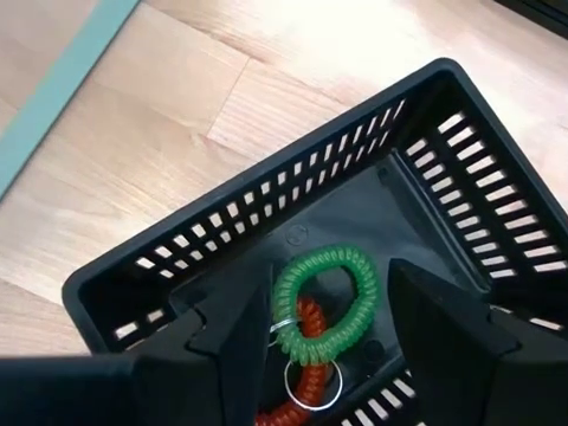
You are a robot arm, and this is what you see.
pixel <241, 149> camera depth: 18 cm
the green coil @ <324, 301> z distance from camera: 17 cm
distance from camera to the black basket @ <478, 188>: 16 cm
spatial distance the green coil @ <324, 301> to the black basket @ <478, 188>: 8 cm
